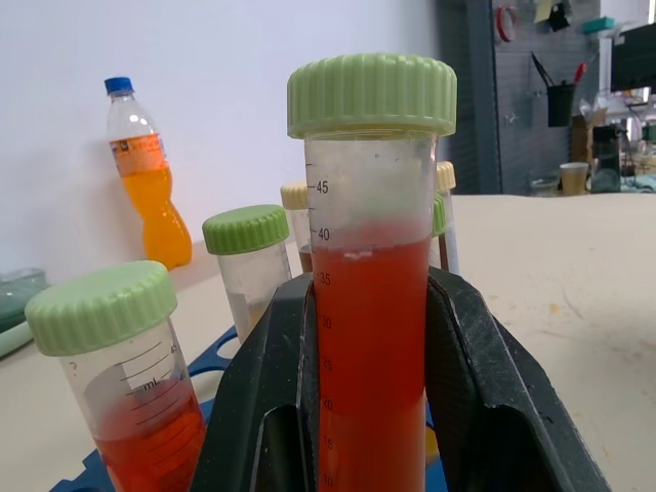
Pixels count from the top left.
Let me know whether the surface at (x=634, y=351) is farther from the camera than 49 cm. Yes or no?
no
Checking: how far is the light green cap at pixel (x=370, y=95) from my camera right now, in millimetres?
approximately 65 mm
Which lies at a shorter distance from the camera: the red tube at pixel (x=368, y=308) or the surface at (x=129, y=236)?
the red tube at pixel (x=368, y=308)
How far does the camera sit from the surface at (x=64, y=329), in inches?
approximately 3.7 in
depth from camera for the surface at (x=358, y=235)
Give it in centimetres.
approximately 7.4 cm
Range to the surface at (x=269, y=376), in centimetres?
approximately 6.3 cm
